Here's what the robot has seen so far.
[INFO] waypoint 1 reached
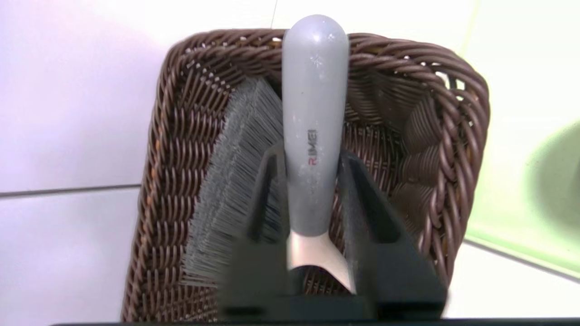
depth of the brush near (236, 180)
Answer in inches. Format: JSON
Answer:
{"value_in": 6.8}
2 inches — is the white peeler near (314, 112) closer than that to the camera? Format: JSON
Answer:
{"value": false}
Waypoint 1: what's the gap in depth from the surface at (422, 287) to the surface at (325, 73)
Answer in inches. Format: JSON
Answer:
{"value_in": 1.3}
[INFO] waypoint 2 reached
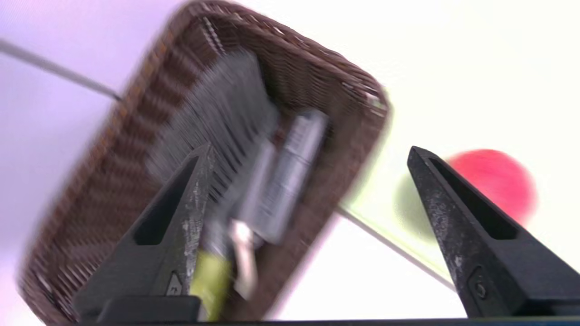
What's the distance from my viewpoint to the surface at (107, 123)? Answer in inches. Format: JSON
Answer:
{"value_in": 9.7}
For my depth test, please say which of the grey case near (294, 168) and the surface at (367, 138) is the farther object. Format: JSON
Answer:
{"value": "grey case near (294, 168)"}
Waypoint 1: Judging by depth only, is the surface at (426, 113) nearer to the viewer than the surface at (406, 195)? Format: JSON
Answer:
{"value": true}
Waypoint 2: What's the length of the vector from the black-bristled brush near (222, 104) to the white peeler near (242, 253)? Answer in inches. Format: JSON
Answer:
{"value_in": 4.9}
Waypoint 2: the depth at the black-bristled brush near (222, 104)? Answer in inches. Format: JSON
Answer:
{"value_in": 8.9}
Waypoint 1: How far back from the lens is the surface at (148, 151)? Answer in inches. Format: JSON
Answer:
{"value_in": 8.4}
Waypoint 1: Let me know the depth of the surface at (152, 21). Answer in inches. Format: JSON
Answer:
{"value_in": 7.8}
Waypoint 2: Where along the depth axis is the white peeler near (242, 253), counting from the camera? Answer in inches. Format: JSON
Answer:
{"value_in": 9.7}
